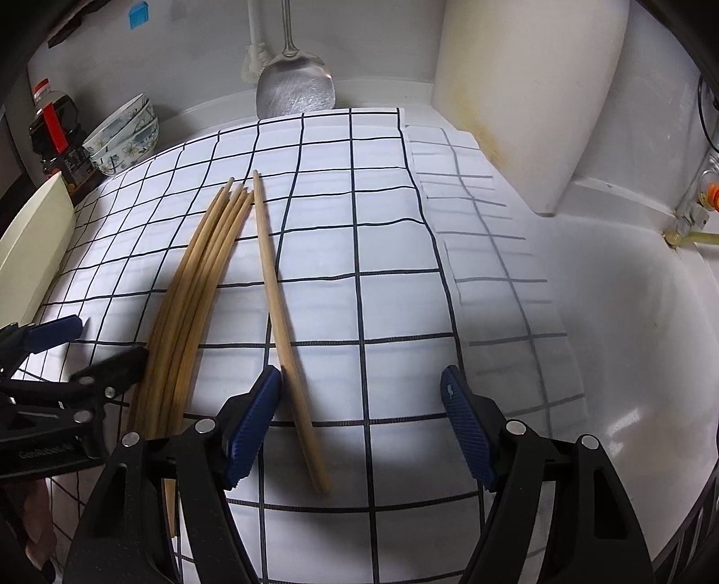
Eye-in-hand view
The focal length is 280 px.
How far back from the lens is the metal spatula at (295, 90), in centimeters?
22.8cm
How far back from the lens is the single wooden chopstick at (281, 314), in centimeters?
13.6cm
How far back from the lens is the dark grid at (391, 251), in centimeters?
15.7cm
